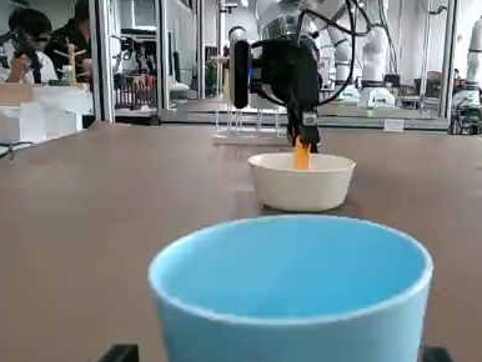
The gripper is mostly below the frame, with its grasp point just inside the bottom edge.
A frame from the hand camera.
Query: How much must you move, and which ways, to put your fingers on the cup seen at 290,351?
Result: right: 0.5 cm, up: 2.3 cm, back: 4.9 cm
